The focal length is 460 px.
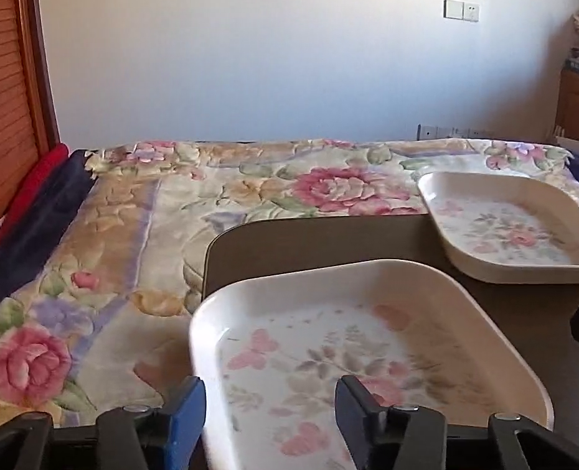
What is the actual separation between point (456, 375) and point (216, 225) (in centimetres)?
70.6

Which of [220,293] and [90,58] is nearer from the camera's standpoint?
[220,293]

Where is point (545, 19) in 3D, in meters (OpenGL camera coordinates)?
(1.222, 1.061, -1.800)

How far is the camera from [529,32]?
6.014 ft

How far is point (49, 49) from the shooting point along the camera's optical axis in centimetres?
173.4

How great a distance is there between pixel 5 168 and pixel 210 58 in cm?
122.5

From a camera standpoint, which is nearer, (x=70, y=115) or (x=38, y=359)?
(x=38, y=359)

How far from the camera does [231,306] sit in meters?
0.240

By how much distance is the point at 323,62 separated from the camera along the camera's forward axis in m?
1.894

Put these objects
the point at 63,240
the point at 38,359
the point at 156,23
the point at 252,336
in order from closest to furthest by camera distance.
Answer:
the point at 252,336, the point at 38,359, the point at 63,240, the point at 156,23

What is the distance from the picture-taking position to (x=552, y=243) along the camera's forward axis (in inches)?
12.75

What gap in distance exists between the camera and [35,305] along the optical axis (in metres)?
0.566

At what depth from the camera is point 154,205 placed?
920 mm

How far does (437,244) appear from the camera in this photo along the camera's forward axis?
32.4 cm

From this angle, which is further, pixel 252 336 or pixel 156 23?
pixel 156 23

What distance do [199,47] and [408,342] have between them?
185.5cm

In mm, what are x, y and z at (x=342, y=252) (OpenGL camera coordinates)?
(36, -12, -315)

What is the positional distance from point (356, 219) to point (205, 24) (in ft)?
5.623

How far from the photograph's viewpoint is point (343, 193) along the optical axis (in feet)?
3.395

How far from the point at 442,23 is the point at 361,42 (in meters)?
0.385

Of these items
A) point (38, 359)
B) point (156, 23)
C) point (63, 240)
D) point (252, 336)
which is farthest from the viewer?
point (156, 23)

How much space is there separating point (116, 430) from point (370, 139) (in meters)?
2.083

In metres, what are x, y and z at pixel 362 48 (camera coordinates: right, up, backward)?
(0.313, 0.808, -1.871)
